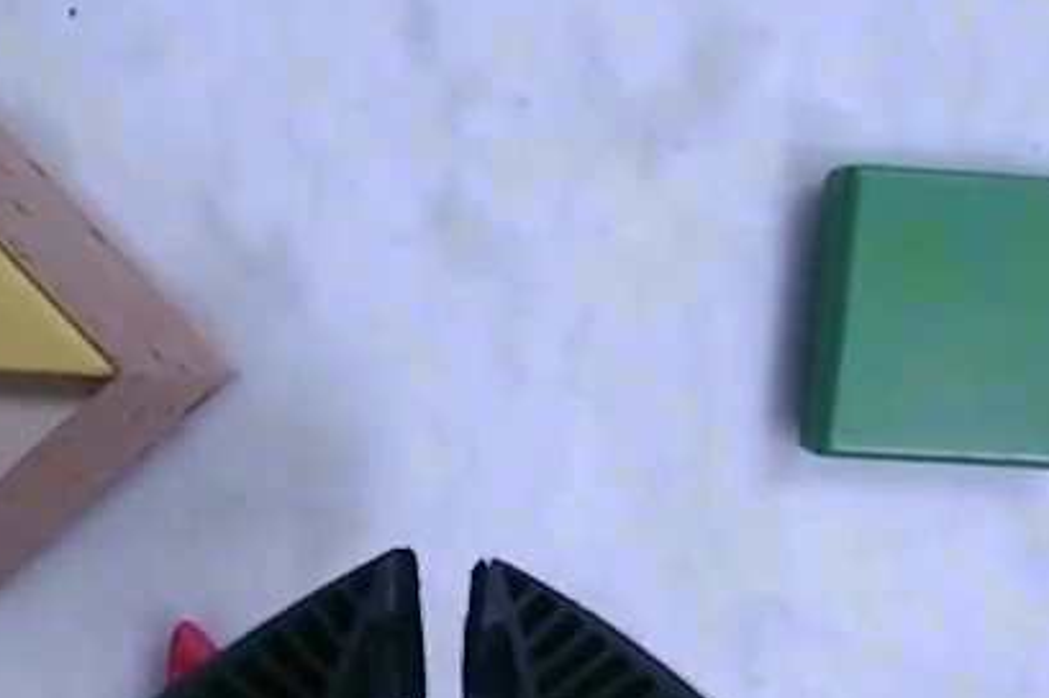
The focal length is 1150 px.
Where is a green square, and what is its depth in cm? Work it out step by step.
Position in the image: (965, 314)
Edges: (955, 463), (975, 173)
Apparent size = √((975 - 955)² + (463 - 173)²) = 291 px
Real size ≈ 3.4 cm
Distance = focal length × real size / apparent size = 1150 × 3.4 / 291 = 13.4 cm
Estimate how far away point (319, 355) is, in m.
0.146
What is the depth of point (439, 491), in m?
0.149
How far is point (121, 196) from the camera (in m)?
0.142
